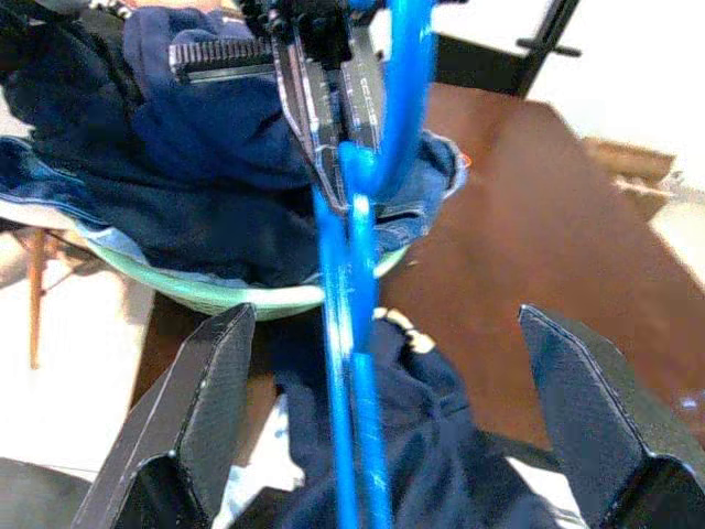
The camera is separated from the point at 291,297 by 297 millimetres.
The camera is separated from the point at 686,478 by 65 millimetres.
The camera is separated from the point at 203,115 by 264 millimetres.
